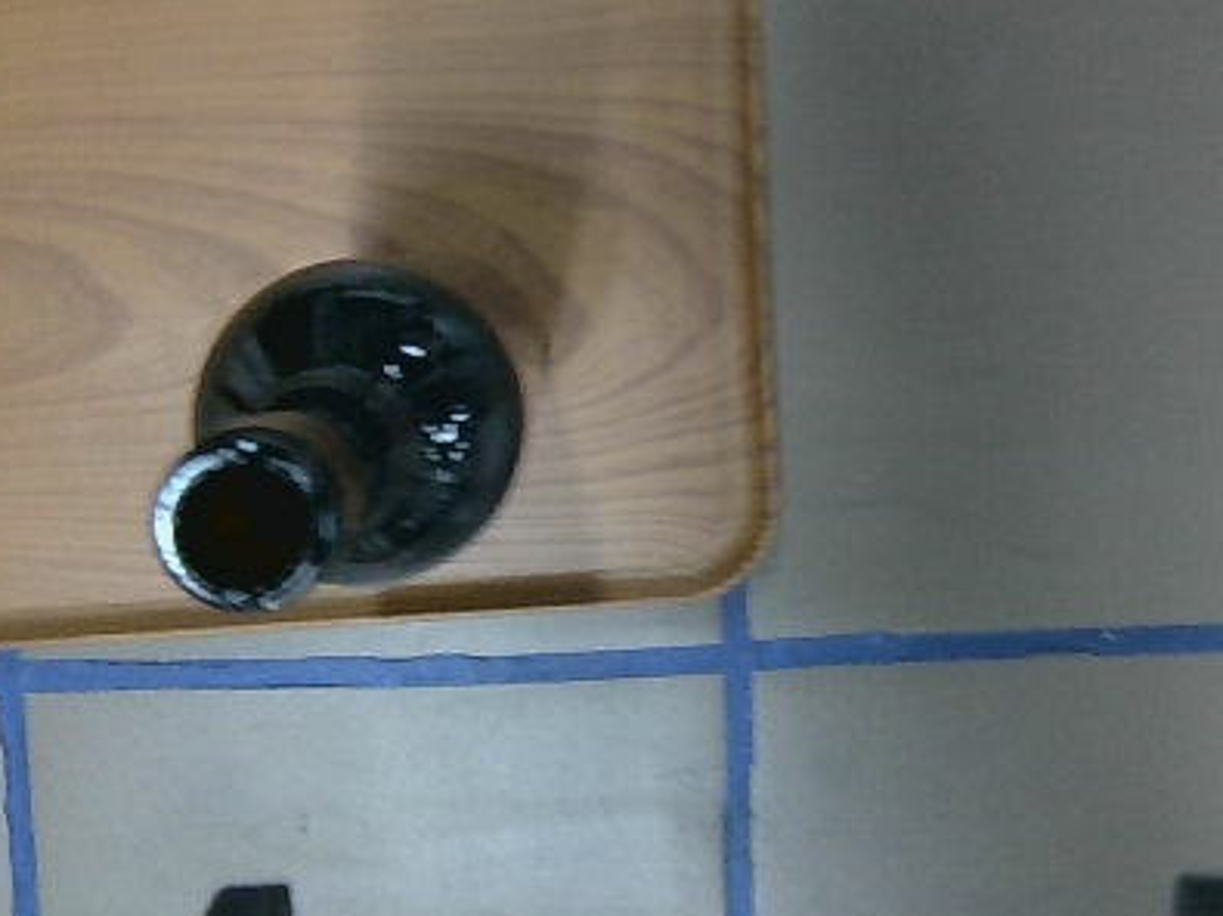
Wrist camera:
What's the minimum gripper opening that fits around the bottle at pixel (360,394)?
A. 0.082 m B. 0.031 m C. 0.019 m D. 0.050 m
A
Depth to the bottle at pixel (360,394), please.
A. 0.223 m B. 0.344 m C. 0.531 m
B
